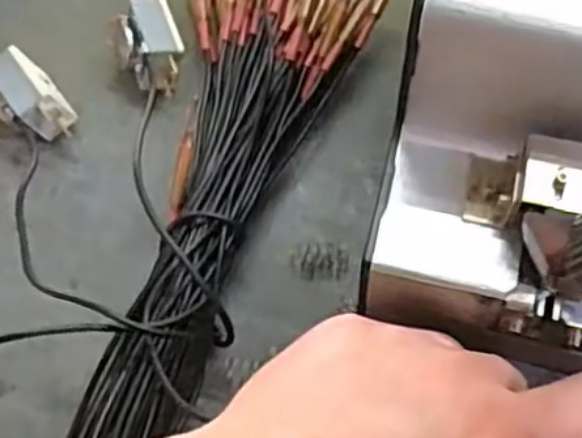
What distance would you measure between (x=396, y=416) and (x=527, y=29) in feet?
0.39

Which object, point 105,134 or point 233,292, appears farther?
point 105,134

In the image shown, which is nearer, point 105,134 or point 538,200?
point 538,200

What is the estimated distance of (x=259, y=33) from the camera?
1.235 ft

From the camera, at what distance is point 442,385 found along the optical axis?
24.0cm

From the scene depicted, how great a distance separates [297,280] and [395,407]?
0.413 ft

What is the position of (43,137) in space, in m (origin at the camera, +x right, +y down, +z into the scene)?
(-0.112, -0.038, 0.378)

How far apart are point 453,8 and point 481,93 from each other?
0.140ft

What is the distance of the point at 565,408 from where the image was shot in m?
0.24

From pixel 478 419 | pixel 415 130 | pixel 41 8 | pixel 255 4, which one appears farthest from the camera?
pixel 41 8

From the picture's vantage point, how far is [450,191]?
0.914 feet

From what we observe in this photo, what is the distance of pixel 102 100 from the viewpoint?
395mm

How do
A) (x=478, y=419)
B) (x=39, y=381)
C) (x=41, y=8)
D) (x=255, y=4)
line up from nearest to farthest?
(x=478, y=419) → (x=39, y=381) → (x=255, y=4) → (x=41, y=8)

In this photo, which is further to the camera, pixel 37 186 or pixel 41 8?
pixel 41 8

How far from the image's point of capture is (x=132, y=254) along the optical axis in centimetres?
37.0

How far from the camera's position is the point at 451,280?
266 mm

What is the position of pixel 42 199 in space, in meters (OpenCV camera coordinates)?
(-0.110, -0.009, 0.371)

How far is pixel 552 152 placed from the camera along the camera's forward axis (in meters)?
0.26

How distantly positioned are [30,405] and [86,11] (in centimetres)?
19.9

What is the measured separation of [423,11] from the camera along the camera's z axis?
0.774 feet

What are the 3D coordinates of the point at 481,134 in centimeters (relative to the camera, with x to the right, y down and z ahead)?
(6.8, -3.0, 28.1)

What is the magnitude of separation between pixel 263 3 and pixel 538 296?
0.640ft

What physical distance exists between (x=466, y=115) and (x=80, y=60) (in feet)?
0.69
